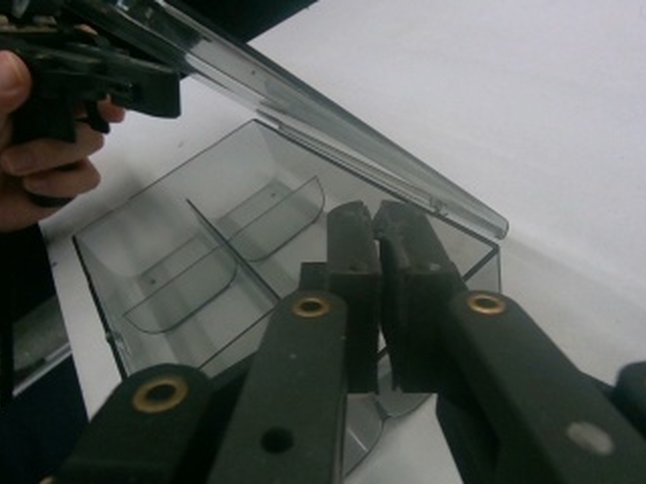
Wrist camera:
How far is the spot at <439, 279> to the spot at <219, 361>? Measure in inches.
~5.8 in.
Quick one: depth of the spot at <483, 85>? Measure in inches.
~11.5 in.
Does the spot at <51, 366> sit beyond the 72 in mark from the camera?
No.
Depth reading at the spot at <219, 361>? Measure in inches.
~7.9 in.
checking depth order, the spot at <439, 279> or the spot at <582, 184> nearer the camera?
The spot at <439, 279>.
What's the depth of the spot at <271, 140> in this frame? Measure in inches.
~10.1 in.
So how far away from us is the spot at <150, 166> in this picture? Measure in inches.
~14.7 in.
